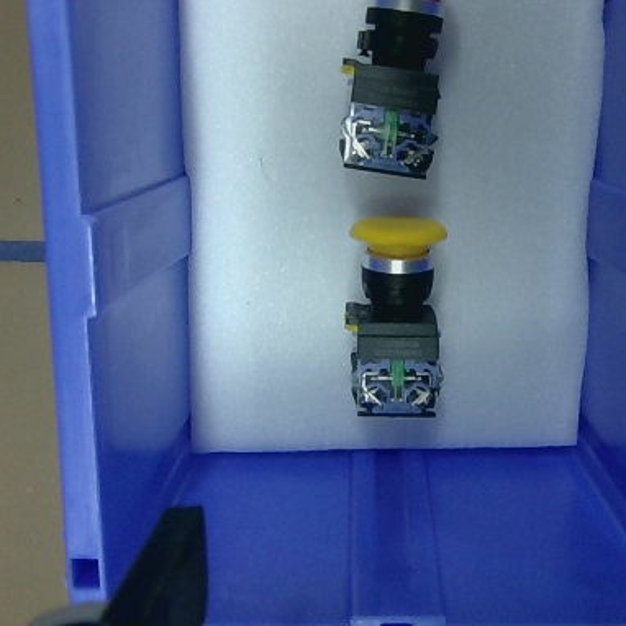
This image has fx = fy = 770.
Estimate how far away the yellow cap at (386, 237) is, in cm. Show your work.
Actual size ≈ 3.7 cm
Opposite edges: (353, 237), (446, 237)
Size in pixels = 446 - 353 = 93 px
Depth = focal length * actual size / size in pixels = 770 * 3.7 / 93 = 30.6 cm
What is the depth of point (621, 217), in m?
0.287
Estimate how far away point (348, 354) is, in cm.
33.5
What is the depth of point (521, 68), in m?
0.312
